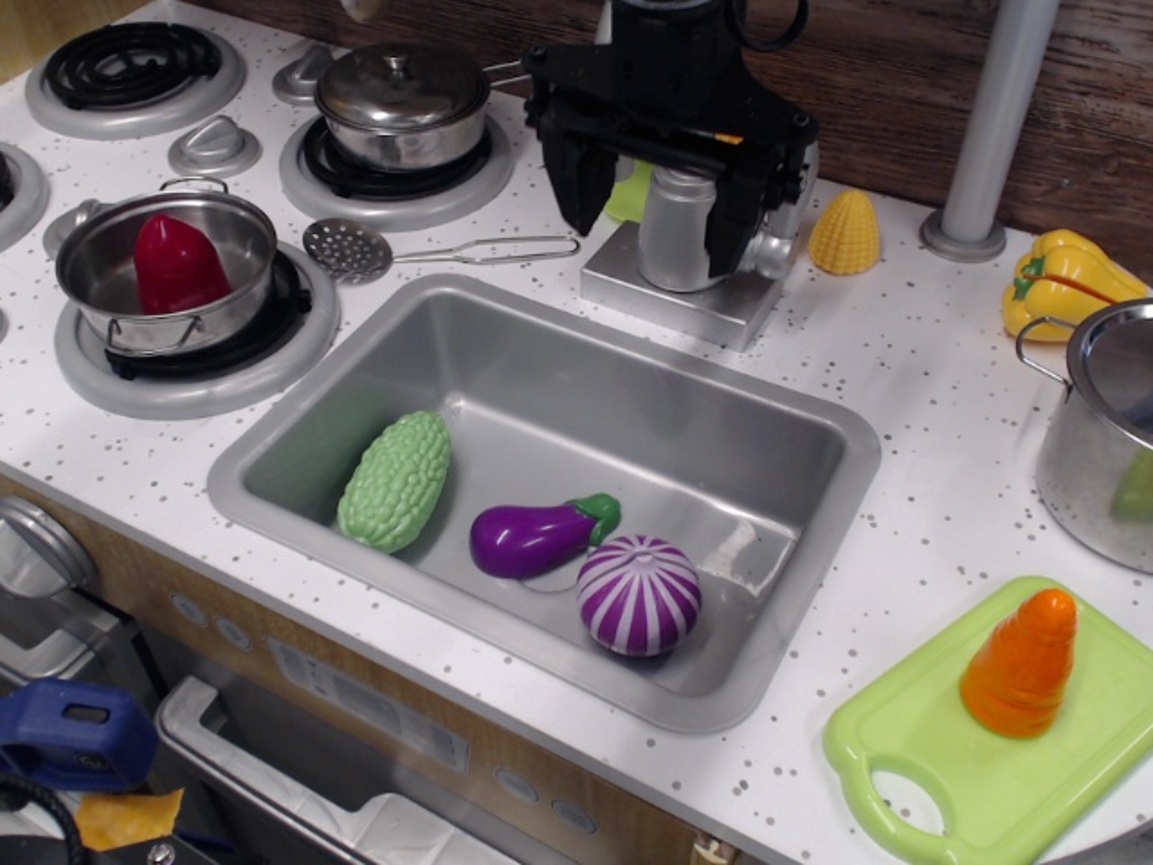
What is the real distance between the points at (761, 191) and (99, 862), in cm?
26.7
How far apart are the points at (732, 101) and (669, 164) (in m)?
0.033
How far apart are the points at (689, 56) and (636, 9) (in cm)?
2.4
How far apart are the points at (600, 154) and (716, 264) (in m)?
0.058
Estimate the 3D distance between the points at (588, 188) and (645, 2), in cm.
9.7
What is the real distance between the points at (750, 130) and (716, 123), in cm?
1.1
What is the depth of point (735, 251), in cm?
37.7
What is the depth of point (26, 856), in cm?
26.5
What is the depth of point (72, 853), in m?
0.265
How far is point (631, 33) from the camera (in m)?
0.328
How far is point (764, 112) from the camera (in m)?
0.346
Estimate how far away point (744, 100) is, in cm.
34.9
